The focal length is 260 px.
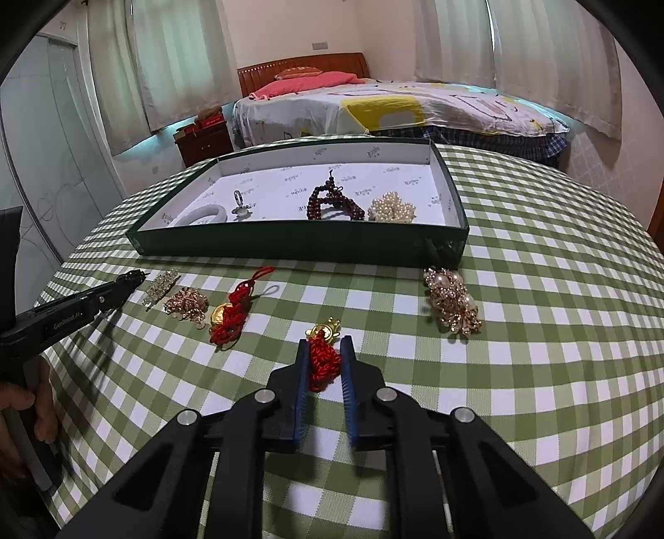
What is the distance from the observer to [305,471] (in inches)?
3.55

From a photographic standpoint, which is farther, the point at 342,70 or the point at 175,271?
the point at 342,70

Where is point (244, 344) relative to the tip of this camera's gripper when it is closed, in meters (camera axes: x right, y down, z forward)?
(-0.048, -0.001, 0.014)

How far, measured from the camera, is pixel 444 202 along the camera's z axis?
20.2 cm

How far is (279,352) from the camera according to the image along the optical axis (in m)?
0.14

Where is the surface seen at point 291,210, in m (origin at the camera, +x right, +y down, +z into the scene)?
(-0.032, -0.074, 0.244)

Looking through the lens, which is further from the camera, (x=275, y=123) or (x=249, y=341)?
(x=275, y=123)

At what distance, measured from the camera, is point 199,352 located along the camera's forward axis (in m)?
0.14

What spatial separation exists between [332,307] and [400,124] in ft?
1.85

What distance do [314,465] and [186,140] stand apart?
7.541 feet

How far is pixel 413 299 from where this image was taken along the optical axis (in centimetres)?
14.8

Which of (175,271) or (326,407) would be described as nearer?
(326,407)

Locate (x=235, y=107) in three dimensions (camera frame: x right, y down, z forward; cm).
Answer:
(-77.9, -157.6, 175.9)

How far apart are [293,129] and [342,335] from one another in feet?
2.67

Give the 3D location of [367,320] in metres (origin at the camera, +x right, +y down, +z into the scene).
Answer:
(0.025, 0.021, 0.144)

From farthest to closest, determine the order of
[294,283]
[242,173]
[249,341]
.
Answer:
[242,173] → [294,283] → [249,341]

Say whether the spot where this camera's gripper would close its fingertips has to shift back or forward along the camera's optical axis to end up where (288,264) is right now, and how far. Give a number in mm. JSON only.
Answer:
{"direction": "forward", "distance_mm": 59}

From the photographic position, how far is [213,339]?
144 mm

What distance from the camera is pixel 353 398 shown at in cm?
7.5

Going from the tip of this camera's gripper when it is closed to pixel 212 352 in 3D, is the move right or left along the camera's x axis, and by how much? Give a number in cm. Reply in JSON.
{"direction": "left", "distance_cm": 6.9}

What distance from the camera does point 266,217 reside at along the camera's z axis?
244 mm

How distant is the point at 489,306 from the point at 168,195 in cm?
36.7

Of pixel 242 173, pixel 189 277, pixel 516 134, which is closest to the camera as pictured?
pixel 189 277

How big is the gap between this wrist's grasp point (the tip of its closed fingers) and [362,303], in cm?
4.1

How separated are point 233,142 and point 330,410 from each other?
2.55 metres

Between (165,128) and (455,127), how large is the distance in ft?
7.97

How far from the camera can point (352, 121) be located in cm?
47.0
